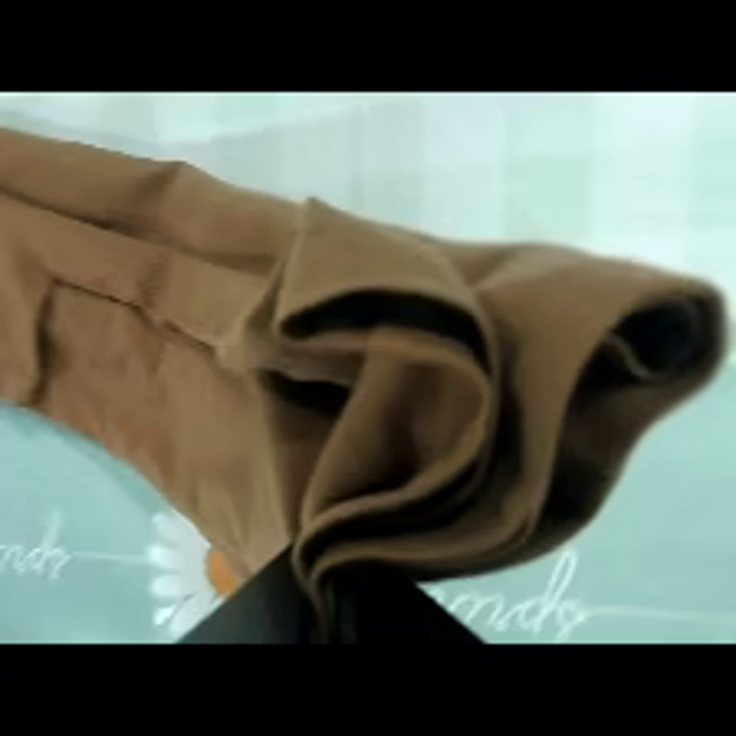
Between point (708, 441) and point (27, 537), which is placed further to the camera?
point (27, 537)

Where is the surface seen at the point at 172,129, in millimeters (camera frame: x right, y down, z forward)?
(-84, -159, 430)

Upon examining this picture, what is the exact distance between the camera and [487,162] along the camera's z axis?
0.36 m

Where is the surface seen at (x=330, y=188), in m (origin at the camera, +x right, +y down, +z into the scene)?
(0.006, -0.116, 0.395)

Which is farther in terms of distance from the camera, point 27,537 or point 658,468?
point 27,537

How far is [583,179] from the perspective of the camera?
1.129 feet

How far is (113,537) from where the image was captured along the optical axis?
0.47 m

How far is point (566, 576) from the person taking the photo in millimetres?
360

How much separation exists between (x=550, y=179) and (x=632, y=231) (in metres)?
0.04

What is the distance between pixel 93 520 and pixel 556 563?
27.9cm

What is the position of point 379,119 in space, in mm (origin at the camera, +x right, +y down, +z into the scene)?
(30, -147, 382)

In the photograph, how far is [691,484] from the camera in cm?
33.5

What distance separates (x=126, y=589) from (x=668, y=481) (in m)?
0.32

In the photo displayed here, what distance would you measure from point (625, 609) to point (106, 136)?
38.3 centimetres

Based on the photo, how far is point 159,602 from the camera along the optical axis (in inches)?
18.16

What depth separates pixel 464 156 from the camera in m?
0.37

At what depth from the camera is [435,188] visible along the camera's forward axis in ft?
1.23

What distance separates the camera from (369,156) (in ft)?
1.27

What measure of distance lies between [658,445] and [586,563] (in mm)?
65

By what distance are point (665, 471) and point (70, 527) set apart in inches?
13.68
